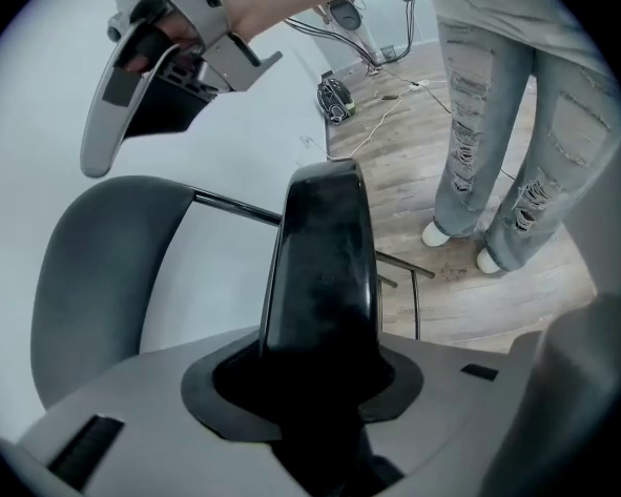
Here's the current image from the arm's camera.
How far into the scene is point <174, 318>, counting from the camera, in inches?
It's roughly 9.2 inches from the lens.
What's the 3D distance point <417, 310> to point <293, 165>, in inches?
It comes to 33.3 inches.
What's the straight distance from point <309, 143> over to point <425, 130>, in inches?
About 32.6 inches apart.
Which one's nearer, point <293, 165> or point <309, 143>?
That's point <293, 165>.
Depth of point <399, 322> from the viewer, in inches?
Somewhere near 23.2 inches.
